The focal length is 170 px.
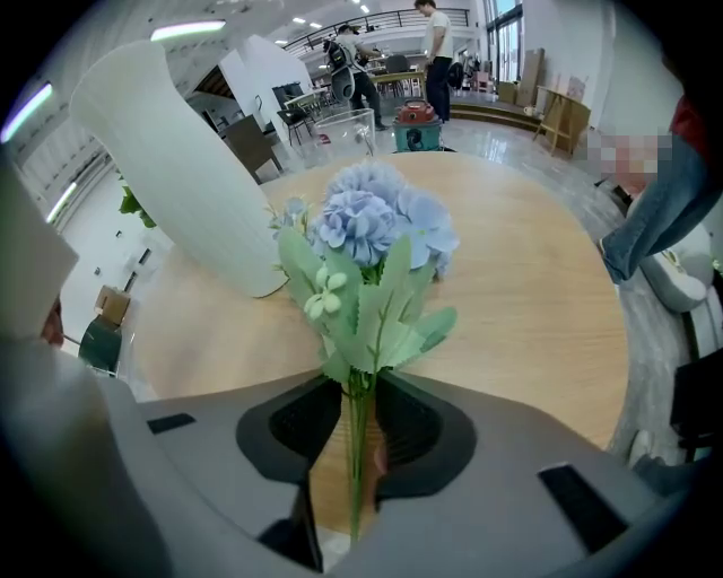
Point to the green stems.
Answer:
[359, 453]

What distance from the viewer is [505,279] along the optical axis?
0.403ft

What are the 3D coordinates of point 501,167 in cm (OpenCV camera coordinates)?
(23.6, -20.0, 20.2)

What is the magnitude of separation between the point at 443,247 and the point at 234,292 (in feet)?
0.761

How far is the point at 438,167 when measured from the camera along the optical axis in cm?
22.5

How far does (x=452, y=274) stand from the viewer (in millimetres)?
137

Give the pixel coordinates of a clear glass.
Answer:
(339, 130)

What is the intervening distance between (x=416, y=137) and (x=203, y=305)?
1250 mm

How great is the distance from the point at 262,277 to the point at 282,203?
0.653 feet

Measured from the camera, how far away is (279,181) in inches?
13.78

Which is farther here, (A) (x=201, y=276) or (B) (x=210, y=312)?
(A) (x=201, y=276)

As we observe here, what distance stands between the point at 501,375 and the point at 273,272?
0.678ft

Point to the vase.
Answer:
(182,169)

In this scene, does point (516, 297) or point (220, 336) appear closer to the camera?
point (516, 297)

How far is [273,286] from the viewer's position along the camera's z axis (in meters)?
0.163

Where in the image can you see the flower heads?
[367,227]

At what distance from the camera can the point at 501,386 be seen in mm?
88

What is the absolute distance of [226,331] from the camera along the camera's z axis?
0.163 metres

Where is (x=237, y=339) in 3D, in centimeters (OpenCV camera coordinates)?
(-12.9, 5.5, 15.4)

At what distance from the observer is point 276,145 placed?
305.0 centimetres

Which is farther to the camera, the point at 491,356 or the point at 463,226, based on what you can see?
the point at 463,226
